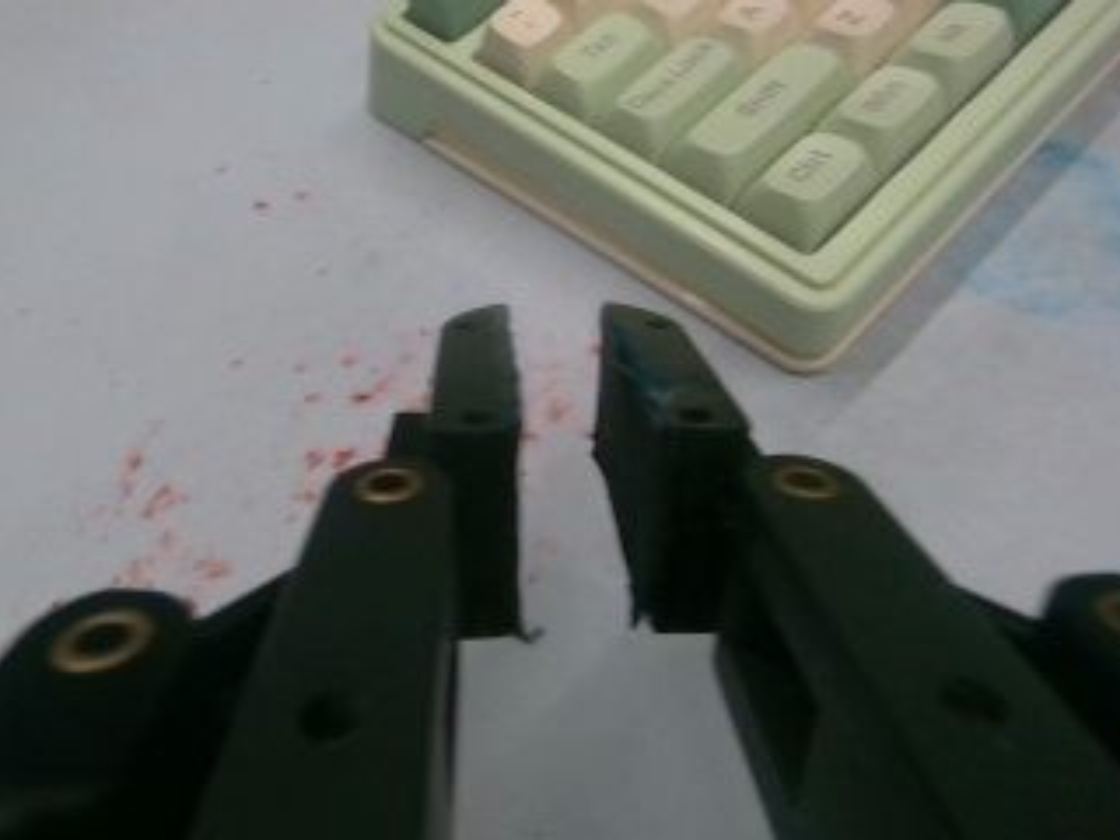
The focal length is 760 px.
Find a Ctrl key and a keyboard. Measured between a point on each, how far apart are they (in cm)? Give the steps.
Ctrl key: at (820, 180), depth ≈ 14.1 cm
Keyboard: at (764, 145), depth ≈ 14.9 cm
Offset in the image plane ≈ 1.2 cm
Depth offset = 14.9 - 14.1 = 0.8 cm
Total distance = √(offset in the image plane² + depth offset²) = √(1.2² + 0.8²) = 1.4 cm
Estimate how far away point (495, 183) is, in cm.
19.5
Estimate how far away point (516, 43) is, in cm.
17.0
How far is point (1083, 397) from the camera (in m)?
0.141
